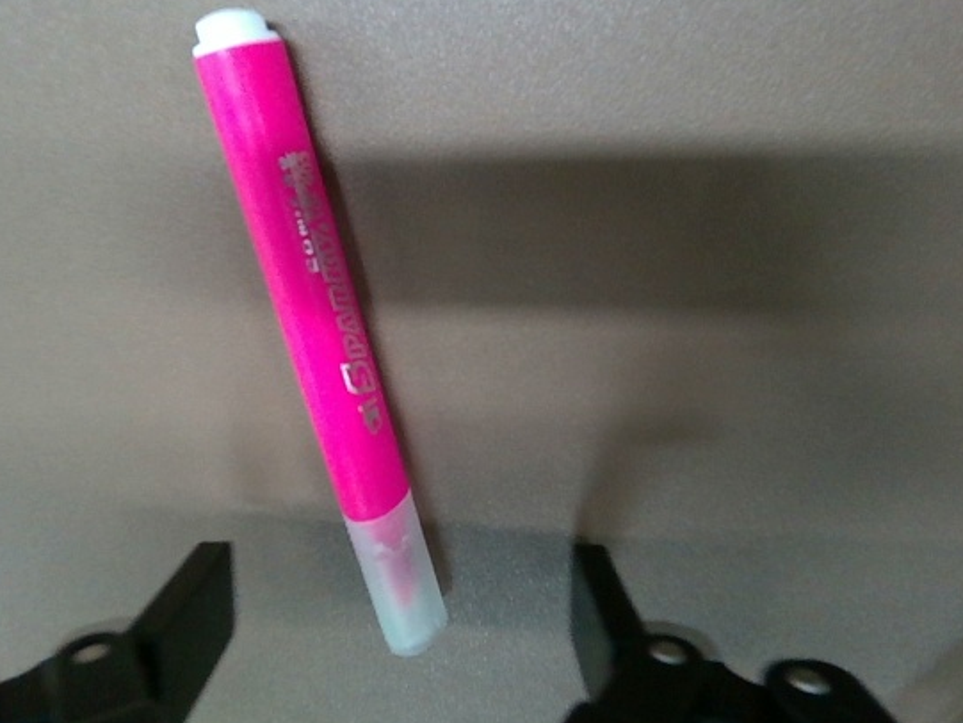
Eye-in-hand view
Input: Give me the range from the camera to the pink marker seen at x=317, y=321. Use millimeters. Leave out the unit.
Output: 129
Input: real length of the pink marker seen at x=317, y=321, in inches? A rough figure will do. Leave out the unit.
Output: 5
